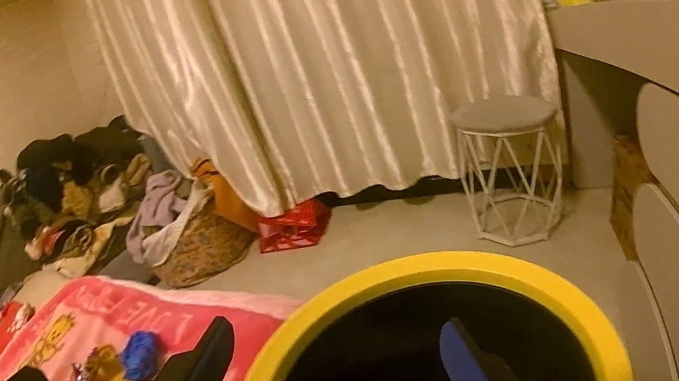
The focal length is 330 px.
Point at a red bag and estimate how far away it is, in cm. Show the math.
Location: (302, 227)
Endpoints: (259, 232), (329, 219)
Size in the image = sqrt((329 - 259)**2 + (232 - 219)**2) = 71 px
Actual size ~ 34.8 cm
Depth = focal length * actual size / size in the image = 330 * 34.8 / 71 = 161.7 cm
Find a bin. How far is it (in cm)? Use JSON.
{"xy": [350, 376], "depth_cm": 28.4}
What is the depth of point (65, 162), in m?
1.216
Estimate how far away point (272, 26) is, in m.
1.122
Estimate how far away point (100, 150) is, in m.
1.464
